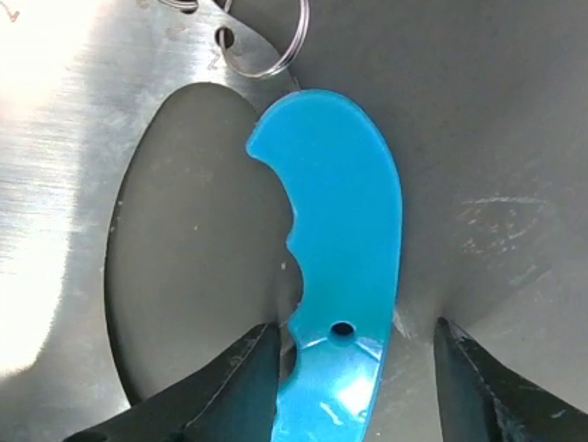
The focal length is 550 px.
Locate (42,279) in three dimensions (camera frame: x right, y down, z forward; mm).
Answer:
(-66, 16, 150)

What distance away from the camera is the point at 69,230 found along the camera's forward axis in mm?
144

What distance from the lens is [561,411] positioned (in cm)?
8.0

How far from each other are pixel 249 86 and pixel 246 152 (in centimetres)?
1.5

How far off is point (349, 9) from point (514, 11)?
0.115ft

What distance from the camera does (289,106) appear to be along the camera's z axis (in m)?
0.12

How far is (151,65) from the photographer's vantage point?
127mm

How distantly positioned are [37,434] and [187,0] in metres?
0.14

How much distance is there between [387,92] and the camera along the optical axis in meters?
0.12

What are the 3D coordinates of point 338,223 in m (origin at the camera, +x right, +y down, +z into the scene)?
(0.011, 0.001, 0.131)

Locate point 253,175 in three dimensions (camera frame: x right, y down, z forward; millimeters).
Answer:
(-9, -11, 135)

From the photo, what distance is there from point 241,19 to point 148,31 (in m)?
0.02

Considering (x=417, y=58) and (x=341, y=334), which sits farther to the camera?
(x=341, y=334)

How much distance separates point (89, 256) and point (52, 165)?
0.080ft

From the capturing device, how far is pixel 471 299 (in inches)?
5.57

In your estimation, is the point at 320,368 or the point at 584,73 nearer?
the point at 584,73

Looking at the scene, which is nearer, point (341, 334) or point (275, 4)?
point (275, 4)

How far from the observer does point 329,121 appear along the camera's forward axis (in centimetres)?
12.3

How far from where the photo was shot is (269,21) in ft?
0.40

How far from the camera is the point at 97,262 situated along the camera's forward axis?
0.15 m
